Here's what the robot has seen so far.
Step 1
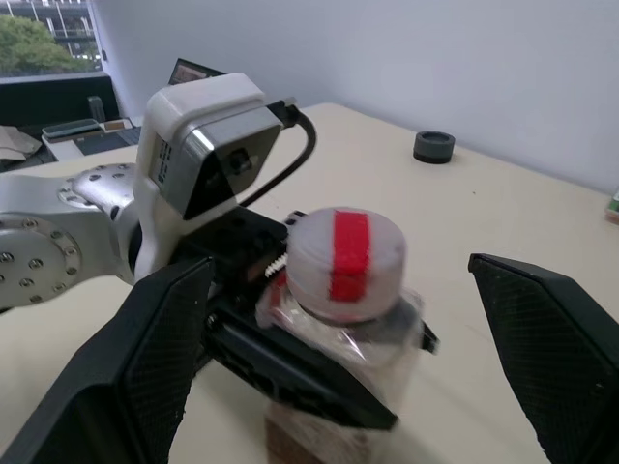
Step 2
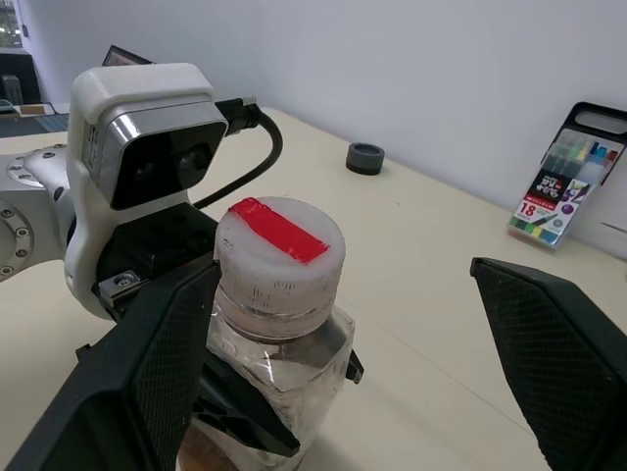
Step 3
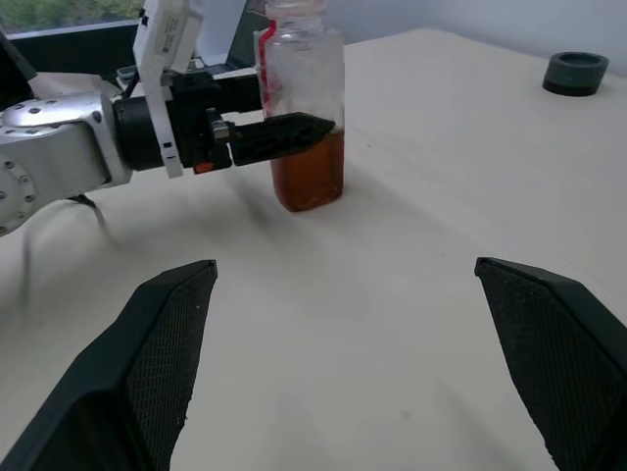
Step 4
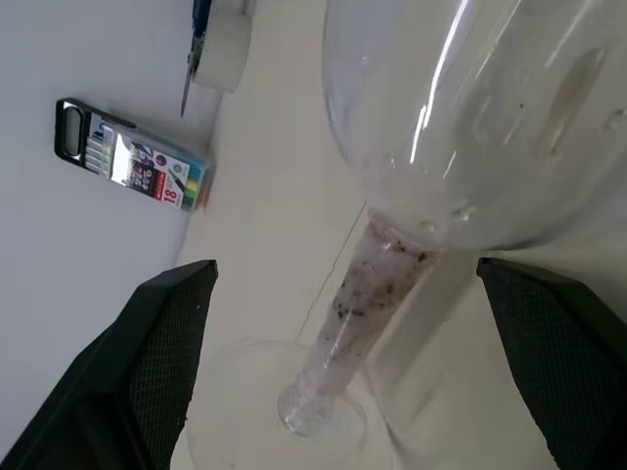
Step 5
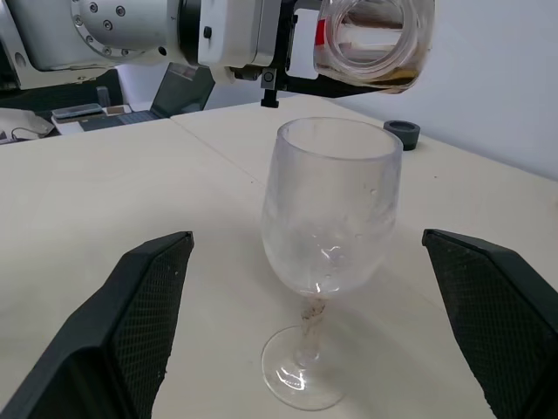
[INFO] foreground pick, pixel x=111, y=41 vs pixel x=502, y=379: pixel x=502, y=379
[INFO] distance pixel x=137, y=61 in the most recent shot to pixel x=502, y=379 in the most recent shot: 26.1 cm
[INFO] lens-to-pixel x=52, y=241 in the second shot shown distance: 20.7 cm
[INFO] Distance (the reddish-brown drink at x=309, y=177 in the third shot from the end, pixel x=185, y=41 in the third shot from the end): 13.2 cm
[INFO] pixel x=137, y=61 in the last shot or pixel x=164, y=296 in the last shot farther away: pixel x=137, y=61 in the last shot
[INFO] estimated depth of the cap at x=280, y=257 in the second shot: 11.3 cm
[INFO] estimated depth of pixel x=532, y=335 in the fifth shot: 6.2 cm
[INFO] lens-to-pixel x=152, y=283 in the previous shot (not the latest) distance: 7.8 cm
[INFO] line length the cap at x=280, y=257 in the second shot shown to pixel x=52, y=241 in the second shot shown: 16.1 cm
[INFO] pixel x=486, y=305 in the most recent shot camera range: 7.4 cm
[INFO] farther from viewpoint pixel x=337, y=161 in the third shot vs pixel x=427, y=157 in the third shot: pixel x=427, y=157 in the third shot
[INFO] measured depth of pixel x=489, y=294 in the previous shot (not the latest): 9.4 cm
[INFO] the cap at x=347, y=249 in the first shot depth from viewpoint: 12.1 cm
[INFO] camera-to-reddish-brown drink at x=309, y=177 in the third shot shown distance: 31.5 cm
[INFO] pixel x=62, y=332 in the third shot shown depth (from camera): 24.5 cm
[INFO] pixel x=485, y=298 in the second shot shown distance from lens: 9.7 cm
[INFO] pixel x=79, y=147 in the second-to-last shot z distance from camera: 50.6 cm
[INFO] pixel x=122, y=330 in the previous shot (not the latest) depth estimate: 6.4 cm
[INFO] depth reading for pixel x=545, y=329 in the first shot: 7.2 cm
